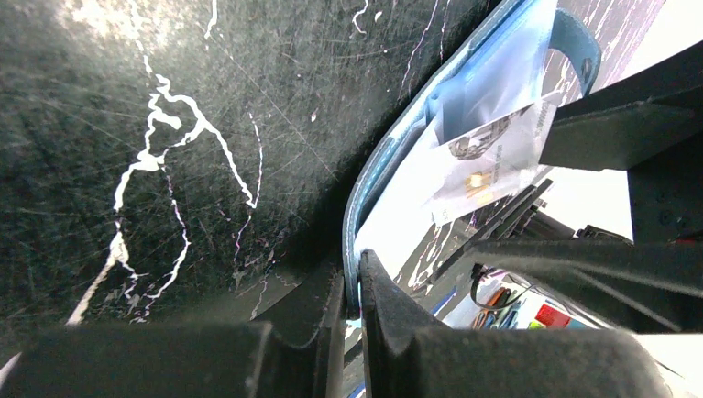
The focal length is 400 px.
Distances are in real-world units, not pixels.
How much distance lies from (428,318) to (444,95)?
0.085 m

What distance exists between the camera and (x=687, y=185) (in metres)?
0.150

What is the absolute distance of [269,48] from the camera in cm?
7.9

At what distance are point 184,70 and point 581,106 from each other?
0.480ft

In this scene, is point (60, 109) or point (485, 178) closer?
point (60, 109)

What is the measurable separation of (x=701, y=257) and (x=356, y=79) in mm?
113

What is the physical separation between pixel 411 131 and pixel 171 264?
85 millimetres

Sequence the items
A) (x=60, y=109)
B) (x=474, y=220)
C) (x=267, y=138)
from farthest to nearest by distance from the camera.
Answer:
(x=474, y=220) → (x=267, y=138) → (x=60, y=109)

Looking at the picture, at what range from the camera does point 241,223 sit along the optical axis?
9.9cm

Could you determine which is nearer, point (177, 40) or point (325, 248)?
point (177, 40)

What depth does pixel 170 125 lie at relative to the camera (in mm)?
71

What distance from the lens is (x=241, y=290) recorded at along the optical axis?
114 mm

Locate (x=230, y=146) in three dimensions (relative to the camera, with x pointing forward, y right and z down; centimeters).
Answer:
(8.4, -2.5, -1.1)

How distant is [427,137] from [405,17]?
0.044m

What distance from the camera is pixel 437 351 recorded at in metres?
0.032

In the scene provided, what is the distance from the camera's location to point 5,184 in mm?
56

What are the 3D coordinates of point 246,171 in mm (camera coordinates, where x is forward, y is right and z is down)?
(91, -24, -6)

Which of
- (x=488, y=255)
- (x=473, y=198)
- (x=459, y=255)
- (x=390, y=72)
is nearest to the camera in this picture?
(x=390, y=72)

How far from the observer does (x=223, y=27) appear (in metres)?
0.069

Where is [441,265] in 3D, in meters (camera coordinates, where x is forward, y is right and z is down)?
(0.309, 0.071, 0.052)

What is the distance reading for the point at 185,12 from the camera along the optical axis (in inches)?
2.47

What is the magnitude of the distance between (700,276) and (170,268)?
143 millimetres
